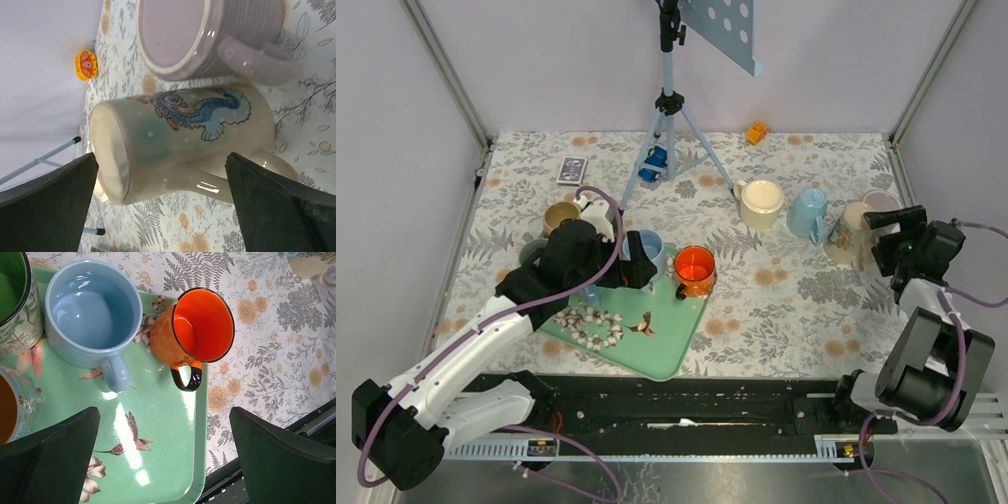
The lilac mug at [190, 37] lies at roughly 16 centimetres from the camera.
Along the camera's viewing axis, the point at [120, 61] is 43 centimetres out.
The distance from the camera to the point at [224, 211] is 26 centimetres.
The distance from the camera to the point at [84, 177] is 12 centimetres.
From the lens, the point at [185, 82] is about 29 centimetres away.
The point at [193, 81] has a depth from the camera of 27 centimetres.
